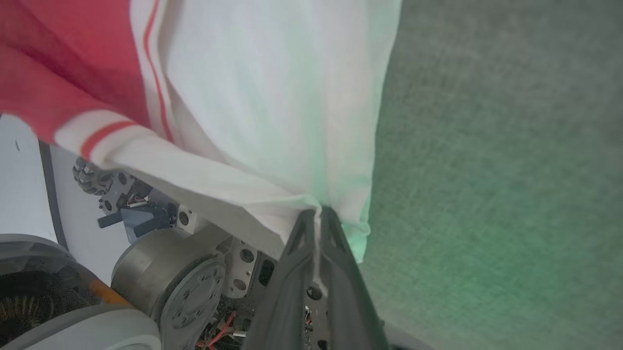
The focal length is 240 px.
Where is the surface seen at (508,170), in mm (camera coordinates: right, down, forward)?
(52, -1, 62)

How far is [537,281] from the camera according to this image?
6.9 centimetres

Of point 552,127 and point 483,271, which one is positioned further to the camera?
point 483,271

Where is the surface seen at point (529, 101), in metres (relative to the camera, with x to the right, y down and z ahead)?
(0.051, -0.017, 0.054)

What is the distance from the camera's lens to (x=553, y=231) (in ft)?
0.206

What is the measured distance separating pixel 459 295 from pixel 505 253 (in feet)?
0.074

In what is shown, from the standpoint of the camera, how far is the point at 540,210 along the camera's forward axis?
2.46 inches

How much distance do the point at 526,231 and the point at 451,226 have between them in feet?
0.062

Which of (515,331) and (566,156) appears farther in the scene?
(515,331)

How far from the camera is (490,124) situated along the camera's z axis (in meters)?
0.060

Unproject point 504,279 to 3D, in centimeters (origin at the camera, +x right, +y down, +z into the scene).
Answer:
(6.1, 3.3, 7.4)

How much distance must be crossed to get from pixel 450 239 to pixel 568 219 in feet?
0.097

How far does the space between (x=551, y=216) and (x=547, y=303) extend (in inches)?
1.19

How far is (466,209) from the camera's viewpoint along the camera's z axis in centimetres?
7.2

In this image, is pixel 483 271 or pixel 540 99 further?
pixel 483 271

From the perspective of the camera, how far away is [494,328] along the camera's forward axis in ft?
0.263

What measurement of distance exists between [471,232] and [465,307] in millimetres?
30

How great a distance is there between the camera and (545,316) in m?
0.071

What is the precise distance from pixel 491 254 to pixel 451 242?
1.1 cm

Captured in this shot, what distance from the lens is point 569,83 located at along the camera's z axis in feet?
0.159

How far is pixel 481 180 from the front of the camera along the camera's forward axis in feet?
0.220
